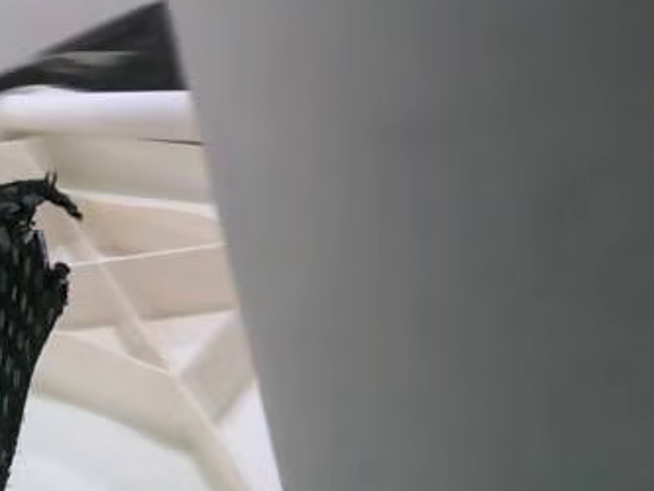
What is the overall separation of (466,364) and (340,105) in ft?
0.053

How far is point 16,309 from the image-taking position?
79 mm

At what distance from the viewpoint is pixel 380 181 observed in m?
0.043

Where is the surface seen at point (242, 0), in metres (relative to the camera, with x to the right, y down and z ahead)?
(-0.005, -0.013, 0.042)

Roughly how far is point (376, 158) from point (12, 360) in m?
0.049

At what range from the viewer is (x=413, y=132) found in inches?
1.61

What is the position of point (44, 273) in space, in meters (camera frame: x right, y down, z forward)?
(-0.031, 0.003, 0.086)

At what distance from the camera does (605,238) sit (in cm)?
4.1

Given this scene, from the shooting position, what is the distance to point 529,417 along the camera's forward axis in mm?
47

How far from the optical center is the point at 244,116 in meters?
0.046

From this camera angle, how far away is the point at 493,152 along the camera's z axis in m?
0.040

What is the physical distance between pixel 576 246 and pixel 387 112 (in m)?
0.011

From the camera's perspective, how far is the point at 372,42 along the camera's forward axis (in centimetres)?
3.9

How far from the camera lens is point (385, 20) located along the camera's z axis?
39mm

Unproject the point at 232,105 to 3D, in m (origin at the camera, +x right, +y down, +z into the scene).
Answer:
(-0.006, -0.008, 0.046)

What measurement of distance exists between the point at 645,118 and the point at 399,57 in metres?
0.011
